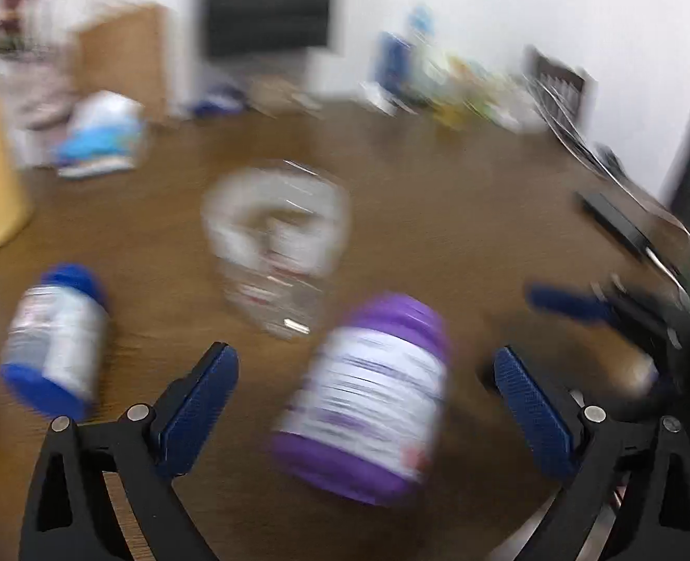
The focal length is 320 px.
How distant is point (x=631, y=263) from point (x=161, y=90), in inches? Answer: 32.2
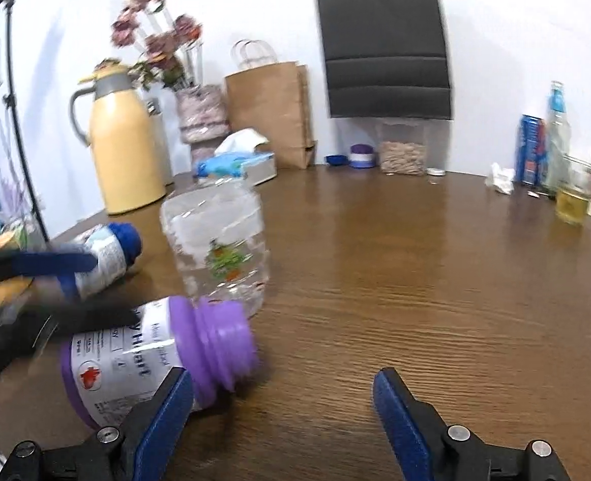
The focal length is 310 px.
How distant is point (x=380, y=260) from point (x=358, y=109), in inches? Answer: 15.8
